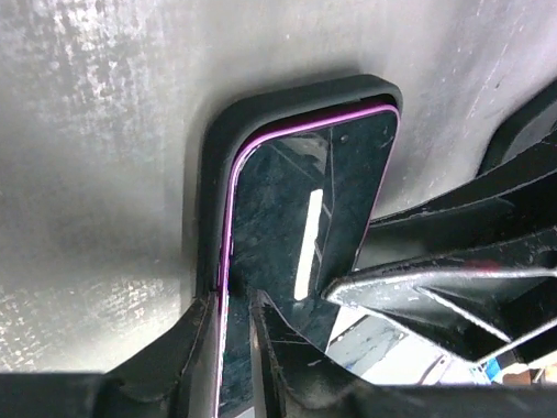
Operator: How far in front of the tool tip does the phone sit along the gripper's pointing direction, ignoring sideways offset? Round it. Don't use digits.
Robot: two centimetres
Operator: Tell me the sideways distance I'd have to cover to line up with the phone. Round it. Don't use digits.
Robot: right two centimetres
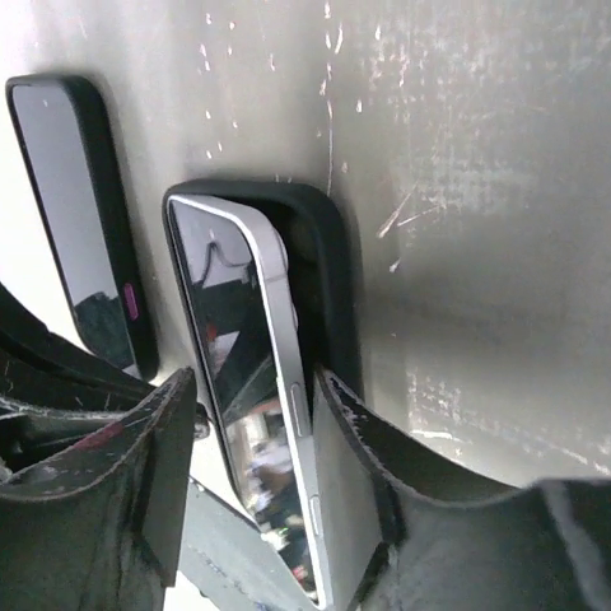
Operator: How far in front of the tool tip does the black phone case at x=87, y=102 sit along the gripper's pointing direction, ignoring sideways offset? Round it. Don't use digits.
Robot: eleven centimetres
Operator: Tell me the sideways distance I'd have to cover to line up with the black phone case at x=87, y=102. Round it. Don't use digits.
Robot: left seven centimetres
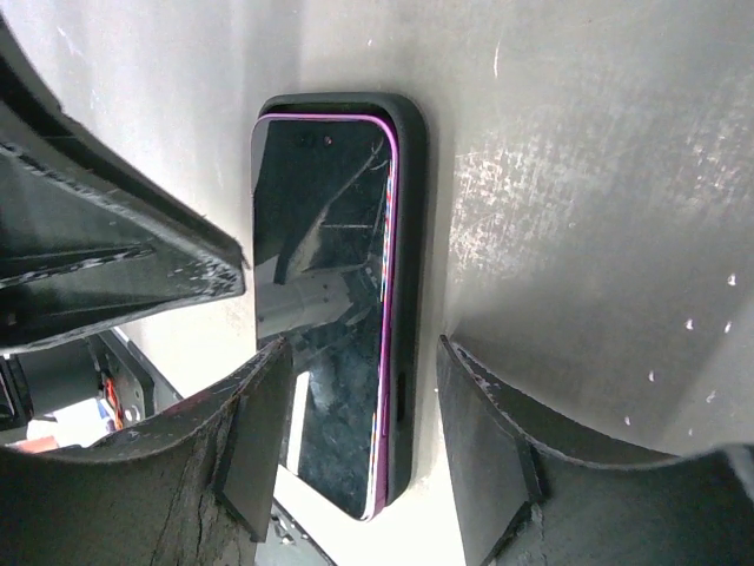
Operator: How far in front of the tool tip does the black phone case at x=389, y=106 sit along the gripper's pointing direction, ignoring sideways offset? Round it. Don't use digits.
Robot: four centimetres
